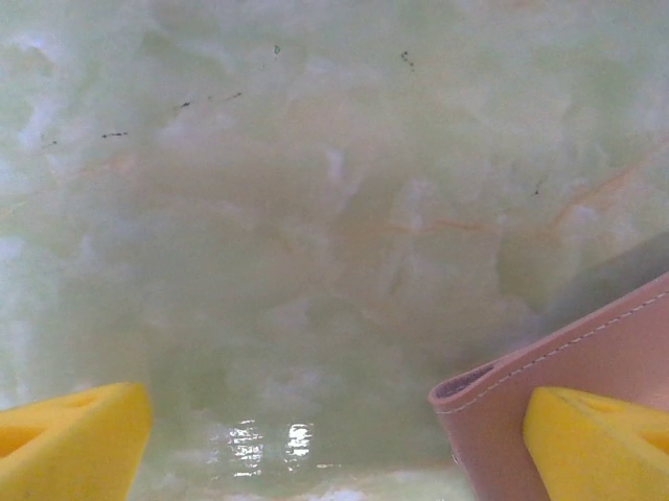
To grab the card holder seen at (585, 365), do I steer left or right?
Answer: right
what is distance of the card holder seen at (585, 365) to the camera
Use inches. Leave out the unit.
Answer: 3.7
